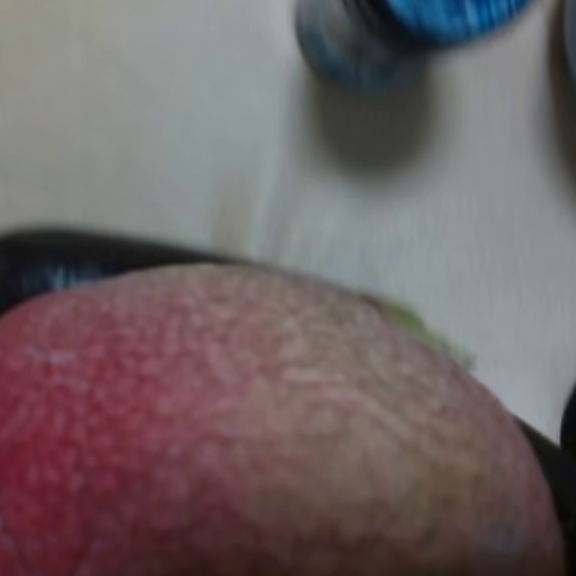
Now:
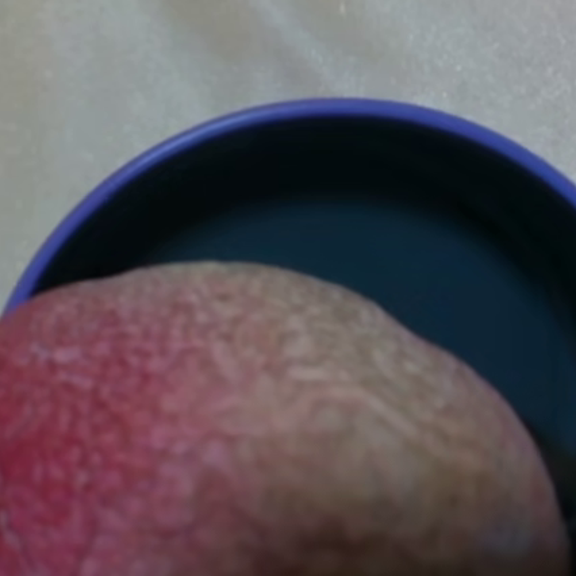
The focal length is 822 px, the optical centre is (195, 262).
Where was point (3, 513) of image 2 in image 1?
on the gripper
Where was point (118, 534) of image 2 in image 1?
moved
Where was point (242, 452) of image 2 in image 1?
moved
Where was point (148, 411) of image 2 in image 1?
moved
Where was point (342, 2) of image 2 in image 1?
hidden
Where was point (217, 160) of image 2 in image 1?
out of view
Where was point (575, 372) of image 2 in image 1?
out of view
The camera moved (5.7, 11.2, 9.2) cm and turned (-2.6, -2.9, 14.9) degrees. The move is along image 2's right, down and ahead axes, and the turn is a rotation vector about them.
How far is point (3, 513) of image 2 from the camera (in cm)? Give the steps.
Match in image 1: it moves with the camera, so can't triangulate
Depth ≈ 7.5 cm
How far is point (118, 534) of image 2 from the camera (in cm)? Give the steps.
Match in image 1: it moved, so can't triangulate
Depth ≈ 7.0 cm
